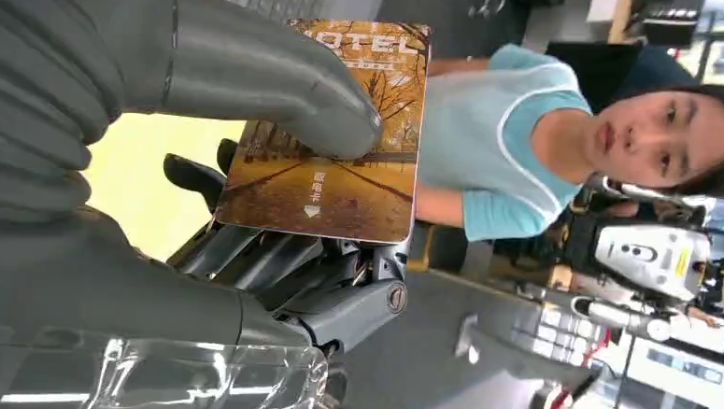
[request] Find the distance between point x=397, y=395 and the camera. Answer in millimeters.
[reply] 2613 millimeters.
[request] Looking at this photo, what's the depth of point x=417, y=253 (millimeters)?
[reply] 2394 millimeters.
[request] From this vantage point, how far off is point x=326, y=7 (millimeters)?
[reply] 530 millimeters.
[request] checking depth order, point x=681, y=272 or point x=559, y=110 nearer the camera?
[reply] Point x=559, y=110.
